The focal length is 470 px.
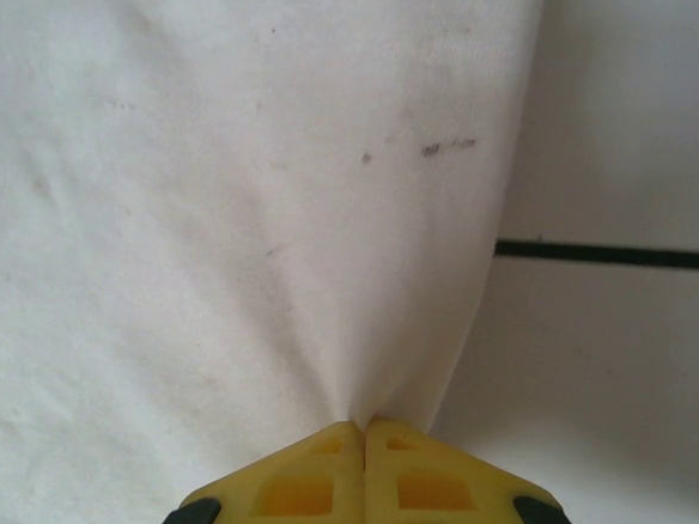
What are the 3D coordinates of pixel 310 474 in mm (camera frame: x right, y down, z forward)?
(-6, 32, 70)

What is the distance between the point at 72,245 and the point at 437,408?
142mm

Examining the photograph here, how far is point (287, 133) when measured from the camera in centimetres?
13.5

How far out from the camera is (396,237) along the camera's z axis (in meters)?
0.120

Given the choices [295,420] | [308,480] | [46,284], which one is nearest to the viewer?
[308,480]

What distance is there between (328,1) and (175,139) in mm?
63

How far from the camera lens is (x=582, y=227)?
104mm

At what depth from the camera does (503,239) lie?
11.1cm

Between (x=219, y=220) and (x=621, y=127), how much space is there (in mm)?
109

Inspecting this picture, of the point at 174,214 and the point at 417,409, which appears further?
the point at 174,214

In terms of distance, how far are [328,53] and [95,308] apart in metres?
0.118

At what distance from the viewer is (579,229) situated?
0.340ft

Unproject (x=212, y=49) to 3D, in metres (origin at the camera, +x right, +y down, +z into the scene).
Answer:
(-0.042, -0.065, 0.145)

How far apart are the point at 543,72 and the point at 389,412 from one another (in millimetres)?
84

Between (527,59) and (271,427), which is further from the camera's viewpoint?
(271,427)

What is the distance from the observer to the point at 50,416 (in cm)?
17.3

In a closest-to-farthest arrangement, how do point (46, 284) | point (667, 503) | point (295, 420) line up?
point (667, 503), point (295, 420), point (46, 284)

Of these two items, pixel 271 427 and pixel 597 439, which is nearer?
pixel 597 439

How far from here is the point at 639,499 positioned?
0.099 metres

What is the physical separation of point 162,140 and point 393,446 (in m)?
0.122

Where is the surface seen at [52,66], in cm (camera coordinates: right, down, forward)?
(-11.0, -7.2, 17.6)

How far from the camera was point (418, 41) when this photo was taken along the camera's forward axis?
4.64 inches

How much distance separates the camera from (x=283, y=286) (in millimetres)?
136
